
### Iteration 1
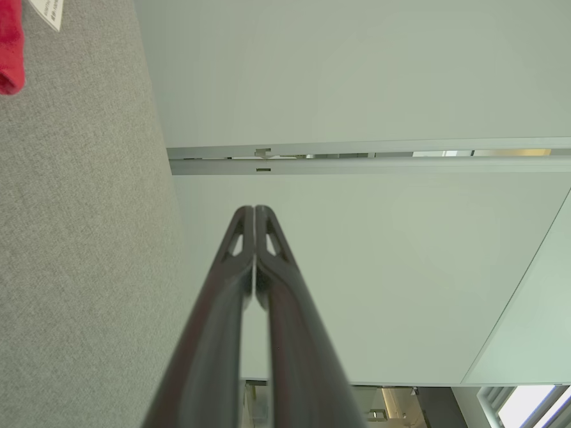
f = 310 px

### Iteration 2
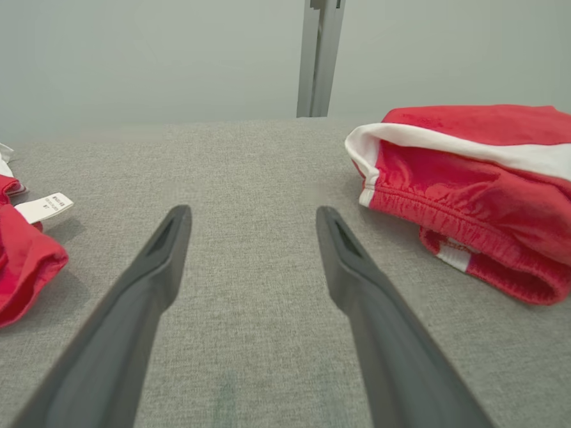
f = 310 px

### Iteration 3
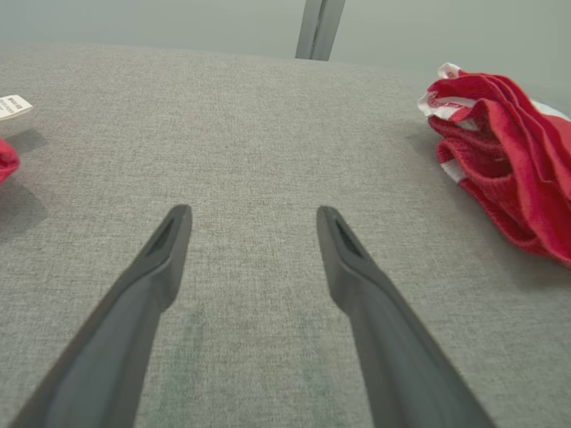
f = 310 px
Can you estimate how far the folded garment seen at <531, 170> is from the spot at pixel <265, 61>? 10.7 in
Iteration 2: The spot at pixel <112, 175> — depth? 11.2 in
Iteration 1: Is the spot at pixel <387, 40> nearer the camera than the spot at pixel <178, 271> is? no
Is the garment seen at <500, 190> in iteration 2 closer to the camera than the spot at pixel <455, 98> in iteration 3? yes
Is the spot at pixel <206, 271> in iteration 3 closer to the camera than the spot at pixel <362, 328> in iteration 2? no
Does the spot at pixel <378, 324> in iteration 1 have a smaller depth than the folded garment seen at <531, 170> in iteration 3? no
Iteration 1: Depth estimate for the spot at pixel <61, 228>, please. 7.7 in
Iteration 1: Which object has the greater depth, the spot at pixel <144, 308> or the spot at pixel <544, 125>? the spot at pixel <544, 125>
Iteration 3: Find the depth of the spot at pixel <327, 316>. 5.9 in
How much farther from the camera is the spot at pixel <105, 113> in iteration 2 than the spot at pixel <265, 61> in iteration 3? 11.0 in
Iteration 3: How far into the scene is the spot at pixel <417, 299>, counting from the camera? 6.5 in
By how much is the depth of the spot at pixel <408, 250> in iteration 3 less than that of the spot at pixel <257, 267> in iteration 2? 1.2 in
